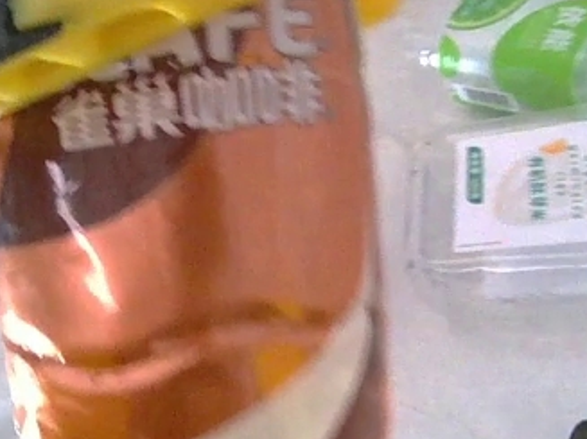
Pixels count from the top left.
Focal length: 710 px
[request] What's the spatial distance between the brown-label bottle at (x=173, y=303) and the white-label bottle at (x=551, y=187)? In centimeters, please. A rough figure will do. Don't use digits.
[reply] Twenty-seven centimetres.
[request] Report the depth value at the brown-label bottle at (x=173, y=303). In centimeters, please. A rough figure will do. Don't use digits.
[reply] Eight centimetres.
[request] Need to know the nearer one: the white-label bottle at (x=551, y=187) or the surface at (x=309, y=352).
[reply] The surface at (x=309, y=352).
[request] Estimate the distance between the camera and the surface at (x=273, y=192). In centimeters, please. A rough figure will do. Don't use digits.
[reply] Eight centimetres.
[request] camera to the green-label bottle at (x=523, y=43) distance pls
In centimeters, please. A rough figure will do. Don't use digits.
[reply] Thirty-six centimetres.
